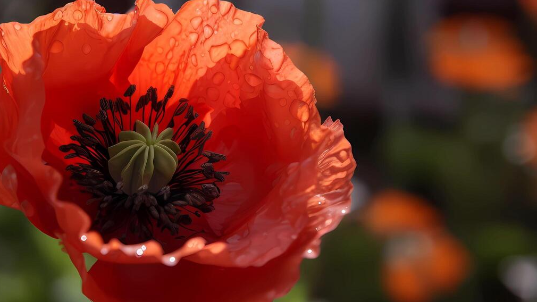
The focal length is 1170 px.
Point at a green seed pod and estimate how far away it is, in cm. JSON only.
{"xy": [144, 158], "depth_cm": 24.0}
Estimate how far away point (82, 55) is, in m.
0.23
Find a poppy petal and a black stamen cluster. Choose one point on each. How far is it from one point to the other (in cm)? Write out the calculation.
Poppy petal: pixel (187, 300), depth ≈ 22.1 cm
Black stamen cluster: pixel (144, 202), depth ≈ 24.5 cm
Offset across the image ≈ 2.0 cm
Depth offset = 24.5 - 22.1 = 2.4 cm
Total distance = sqrt(offset across the image^2 + depth offset^2) = sqrt(2.0^2 + 2.4^2) = 3.1 cm
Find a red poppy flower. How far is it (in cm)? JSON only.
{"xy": [164, 170], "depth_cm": 24.2}
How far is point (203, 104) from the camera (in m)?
0.25
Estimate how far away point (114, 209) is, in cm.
24.8
